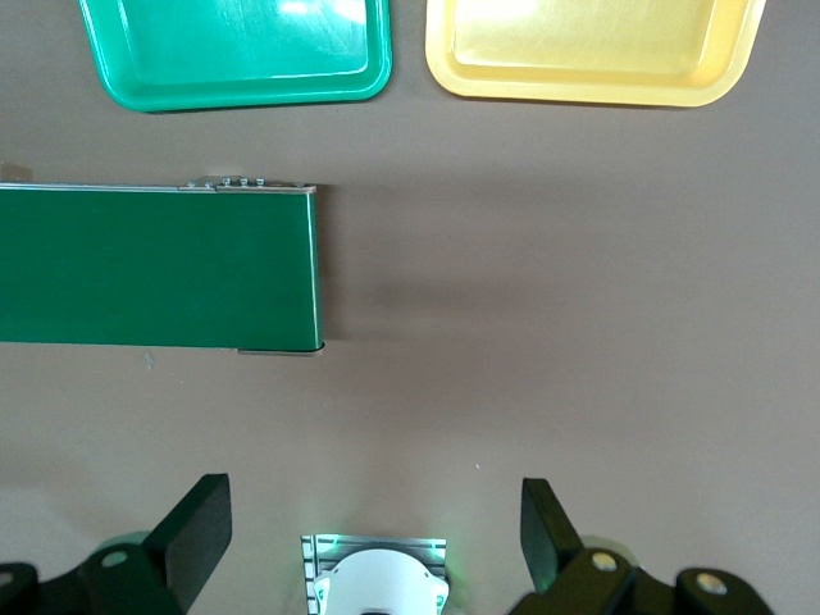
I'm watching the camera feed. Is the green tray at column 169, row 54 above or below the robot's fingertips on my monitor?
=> above
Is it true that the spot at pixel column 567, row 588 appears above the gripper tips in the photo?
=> no
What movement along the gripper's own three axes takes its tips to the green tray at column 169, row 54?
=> left by 8.0 inches, then up by 10.0 inches, then forward by 12.0 inches
